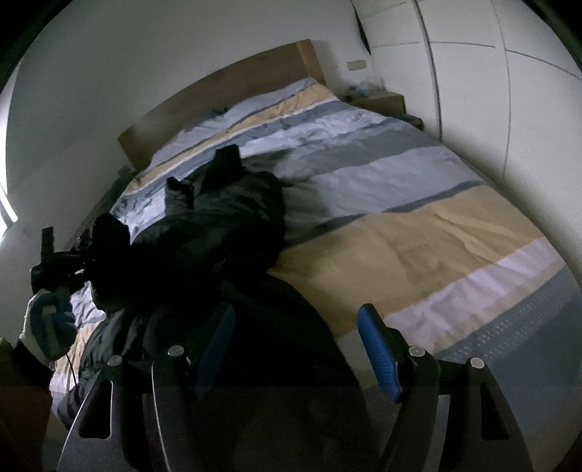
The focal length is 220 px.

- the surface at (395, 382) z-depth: 0.062 m
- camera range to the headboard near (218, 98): 1.415 m
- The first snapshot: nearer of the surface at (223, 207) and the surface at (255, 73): The surface at (223, 207)
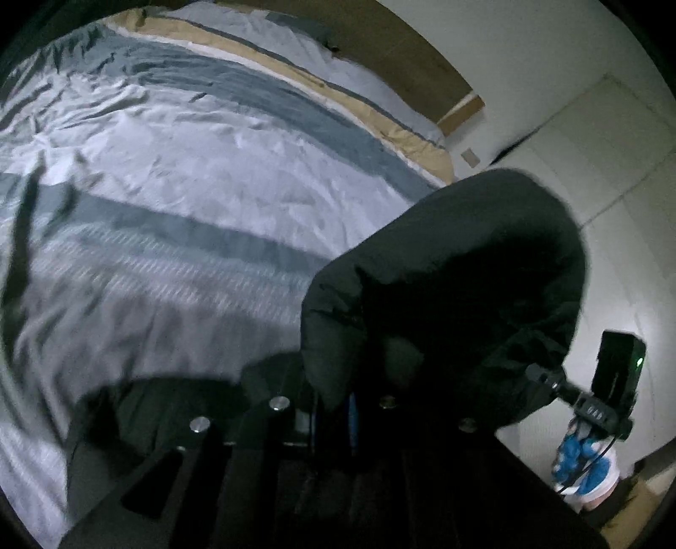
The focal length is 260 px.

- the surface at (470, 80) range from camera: 0.992 m
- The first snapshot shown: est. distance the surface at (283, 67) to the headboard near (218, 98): 0.569 m
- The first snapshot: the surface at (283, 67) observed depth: 1.329 m
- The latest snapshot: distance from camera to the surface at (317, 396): 0.083 m
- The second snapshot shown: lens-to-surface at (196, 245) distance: 0.252 m
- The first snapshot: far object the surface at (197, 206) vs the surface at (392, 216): The surface at (197, 206)
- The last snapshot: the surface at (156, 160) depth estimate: 0.258 m
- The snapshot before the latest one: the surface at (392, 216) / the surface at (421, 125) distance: 1.402 m
